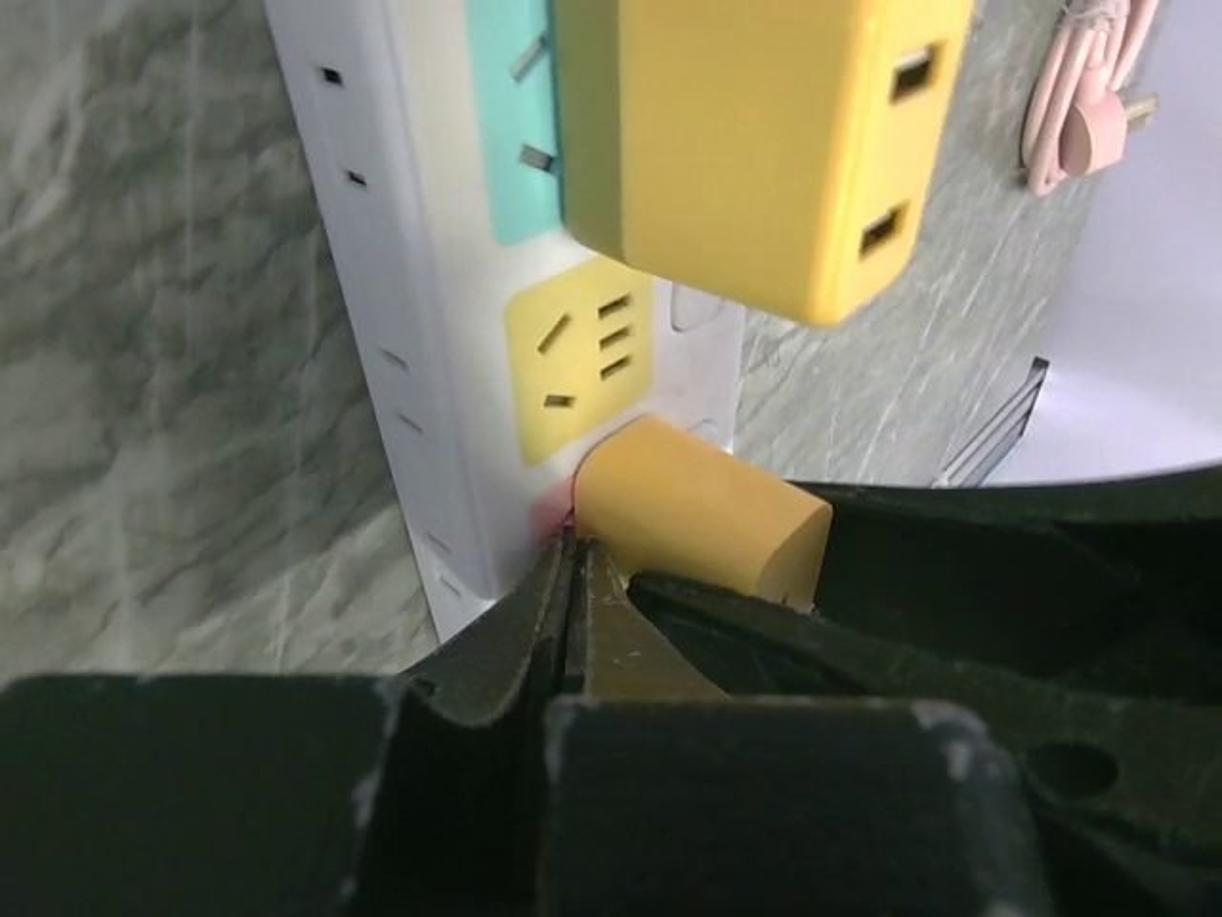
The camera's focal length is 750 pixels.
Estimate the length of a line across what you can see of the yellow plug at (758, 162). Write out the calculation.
Physical size ≈ 4.9 cm
Opposite edges: (562, 162), (934, 162)
Size in pixels = 934 − 562 = 372 px
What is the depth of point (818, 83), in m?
0.075
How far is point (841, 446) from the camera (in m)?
0.335
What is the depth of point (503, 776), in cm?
5.0
